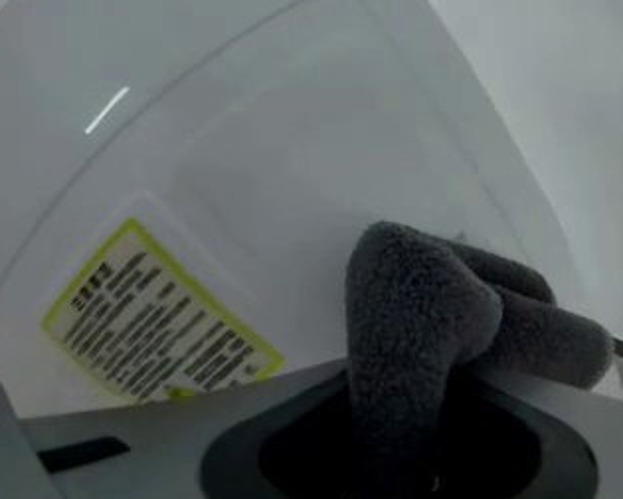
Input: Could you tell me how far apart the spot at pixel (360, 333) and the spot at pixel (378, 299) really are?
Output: Close to 1.0 centimeters.
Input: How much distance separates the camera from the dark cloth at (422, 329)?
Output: It's roughly 7.1 centimeters from the lens.
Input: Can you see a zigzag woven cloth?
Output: No
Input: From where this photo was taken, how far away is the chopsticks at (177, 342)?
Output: I'd need a view that shows the chopsticks, and this one doesn't.
